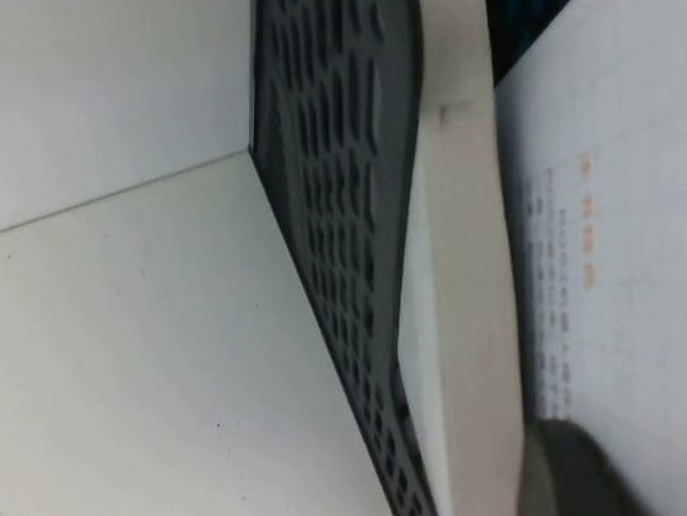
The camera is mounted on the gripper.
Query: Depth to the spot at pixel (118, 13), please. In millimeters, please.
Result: Somewhere near 254 mm.
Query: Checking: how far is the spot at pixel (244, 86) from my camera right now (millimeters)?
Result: Maybe 337 mm.
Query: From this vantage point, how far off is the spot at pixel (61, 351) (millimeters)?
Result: Its depth is about 375 mm.
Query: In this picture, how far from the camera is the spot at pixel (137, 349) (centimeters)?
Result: Maybe 38.1 cm.
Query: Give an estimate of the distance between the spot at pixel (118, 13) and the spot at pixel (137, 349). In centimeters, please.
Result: They're about 18.2 cm apart.
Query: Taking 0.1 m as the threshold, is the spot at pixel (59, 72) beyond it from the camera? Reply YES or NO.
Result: YES.
